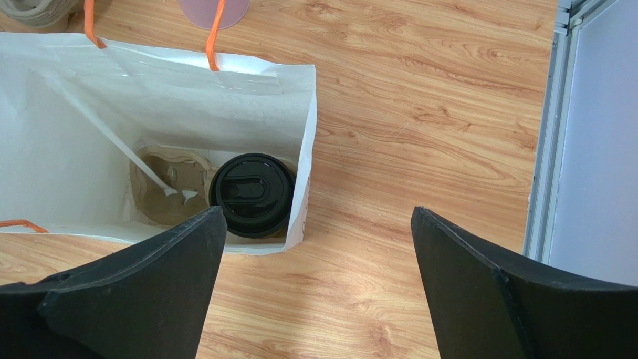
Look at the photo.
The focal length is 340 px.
point x=354, y=105 vs the takeout coffee at pixel x=252, y=195 depth delta - 15.3 cm
distance from camera to the bag at pixel x=145, y=91 - 28.0 cm
the brown carrier at pixel x=164, y=199 camera depth - 43.8 cm
excess range of the metal rail at pixel x=548, y=145 relative to the white stick at pixel x=127, y=152 - 12.5 cm
